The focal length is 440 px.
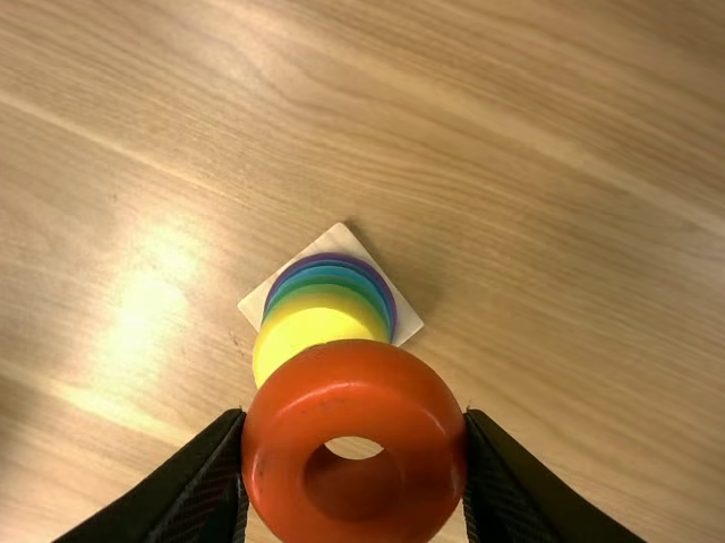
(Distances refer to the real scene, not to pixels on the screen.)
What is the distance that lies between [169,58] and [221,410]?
0.231m

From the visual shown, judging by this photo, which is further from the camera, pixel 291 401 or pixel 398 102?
pixel 398 102

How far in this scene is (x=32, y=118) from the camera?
0.903 feet

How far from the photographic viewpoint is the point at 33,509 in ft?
0.972

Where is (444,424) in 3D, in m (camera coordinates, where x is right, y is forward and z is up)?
(0.017, 0.084, -0.029)

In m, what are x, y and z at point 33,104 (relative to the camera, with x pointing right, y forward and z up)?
(-0.203, 0.275, 0.107)

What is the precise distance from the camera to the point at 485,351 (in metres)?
0.296

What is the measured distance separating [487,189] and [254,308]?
0.551 feet

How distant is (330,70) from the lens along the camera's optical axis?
27.8 centimetres

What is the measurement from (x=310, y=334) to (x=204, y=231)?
164mm

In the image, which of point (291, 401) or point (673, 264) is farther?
point (673, 264)

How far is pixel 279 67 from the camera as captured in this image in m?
0.277

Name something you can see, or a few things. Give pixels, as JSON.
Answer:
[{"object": "orange ring", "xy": [352, 384]}, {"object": "yellow ring", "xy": [312, 326]}]

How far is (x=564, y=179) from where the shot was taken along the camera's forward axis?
0.944 feet

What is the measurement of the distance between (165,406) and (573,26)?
1.199 feet

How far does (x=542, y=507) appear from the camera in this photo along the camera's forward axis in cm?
5.6

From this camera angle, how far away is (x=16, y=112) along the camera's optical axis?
0.902 ft
